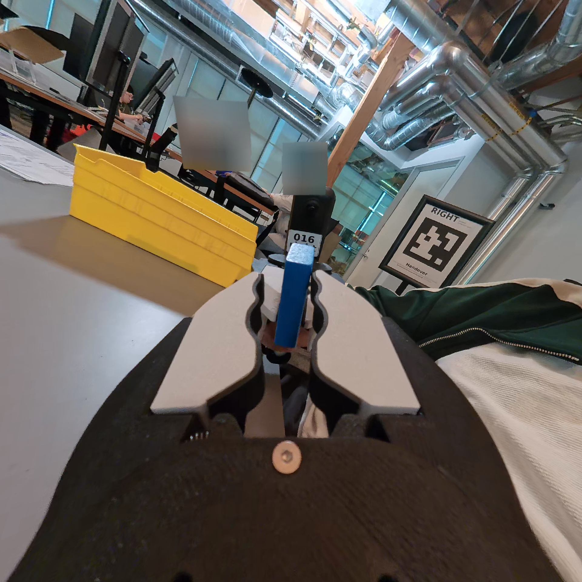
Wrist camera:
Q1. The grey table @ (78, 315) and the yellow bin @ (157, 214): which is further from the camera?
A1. The yellow bin

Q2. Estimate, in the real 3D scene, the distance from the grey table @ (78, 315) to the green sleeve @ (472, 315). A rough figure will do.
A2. 51 cm

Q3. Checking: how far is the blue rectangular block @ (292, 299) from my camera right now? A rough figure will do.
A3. 14 cm

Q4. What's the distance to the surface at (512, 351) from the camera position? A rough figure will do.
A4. 30 cm

